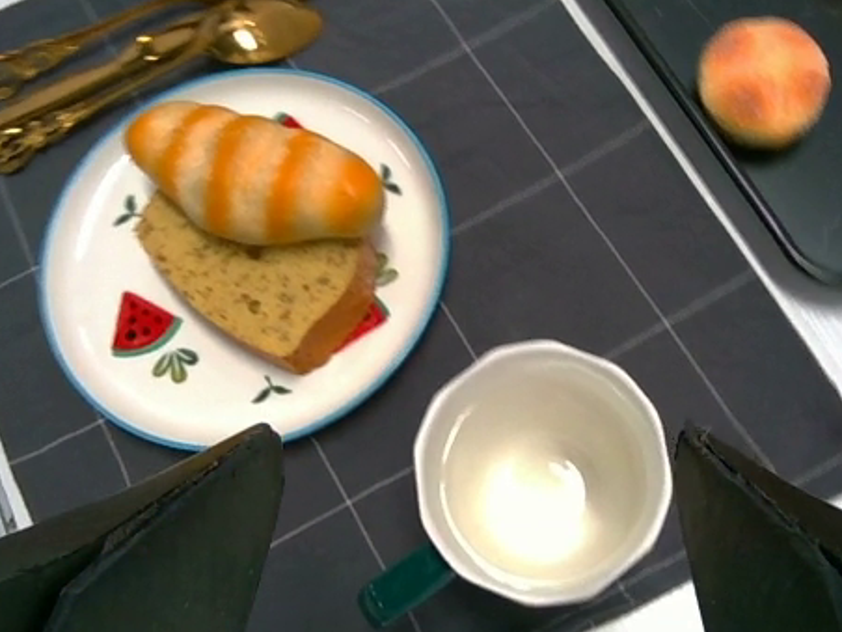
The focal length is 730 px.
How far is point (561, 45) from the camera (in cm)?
40.6
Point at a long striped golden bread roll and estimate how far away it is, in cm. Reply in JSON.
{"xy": [258, 183], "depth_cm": 31.9}
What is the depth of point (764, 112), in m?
0.36
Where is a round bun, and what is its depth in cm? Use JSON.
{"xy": [762, 71], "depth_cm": 35.5}
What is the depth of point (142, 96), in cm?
40.9
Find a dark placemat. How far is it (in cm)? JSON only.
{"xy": [589, 245], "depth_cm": 37.2}
